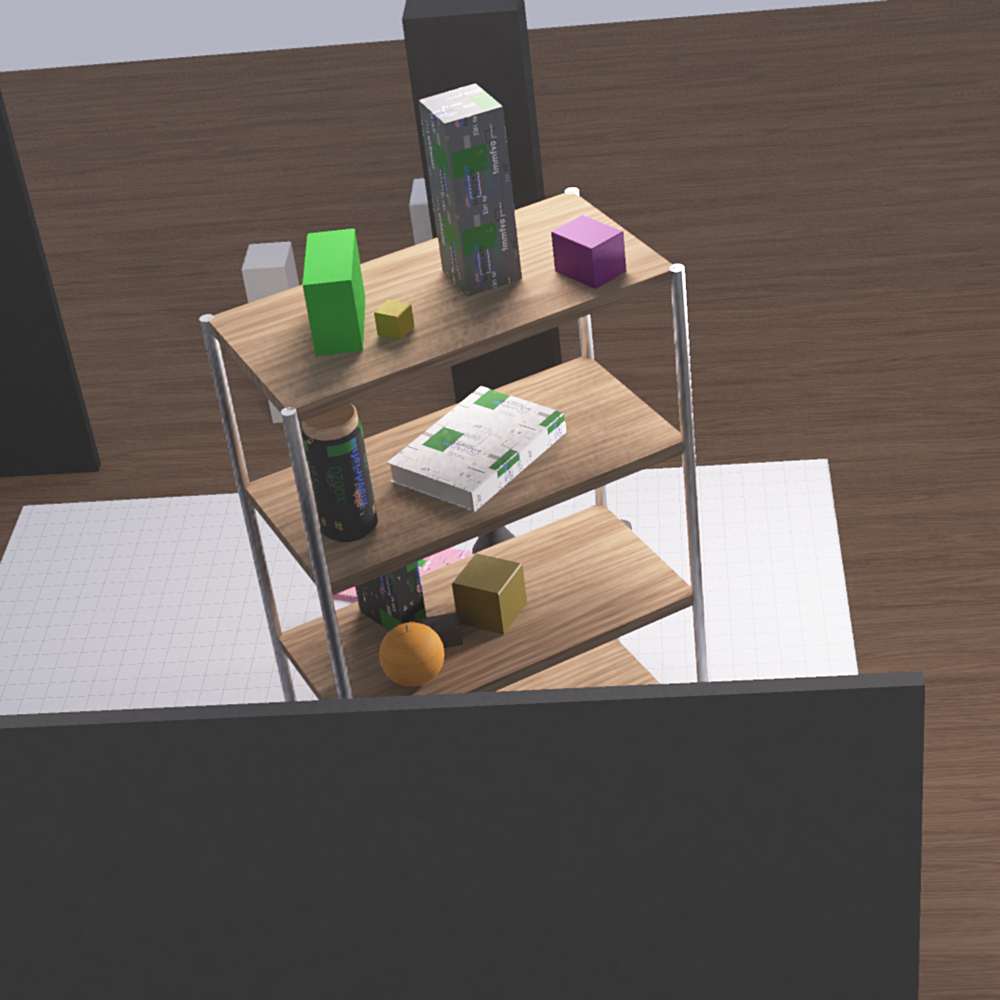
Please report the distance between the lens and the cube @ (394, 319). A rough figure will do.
Approximately 2.1 metres
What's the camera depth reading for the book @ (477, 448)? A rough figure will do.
Approximately 2.3 metres
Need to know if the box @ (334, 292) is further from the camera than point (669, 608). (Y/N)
N
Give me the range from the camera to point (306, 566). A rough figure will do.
Approximately 2.2 metres
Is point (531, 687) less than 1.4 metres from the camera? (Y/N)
N
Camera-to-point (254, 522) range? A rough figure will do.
Approximately 2.4 metres
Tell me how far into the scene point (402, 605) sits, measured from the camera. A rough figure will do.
Approximately 2.4 metres
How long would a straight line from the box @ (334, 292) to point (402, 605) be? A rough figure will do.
Approximately 0.5 metres
